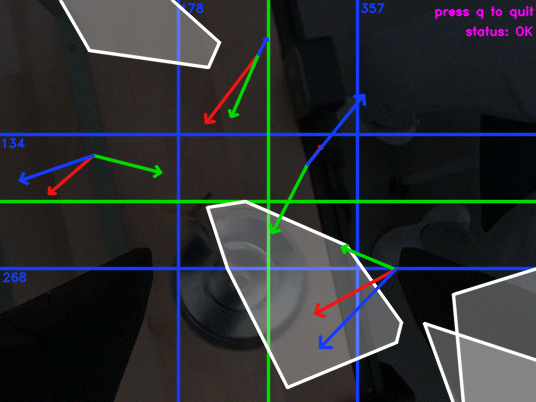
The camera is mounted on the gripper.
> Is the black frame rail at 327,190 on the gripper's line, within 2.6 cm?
no
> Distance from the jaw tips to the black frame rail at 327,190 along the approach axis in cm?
~17 cm
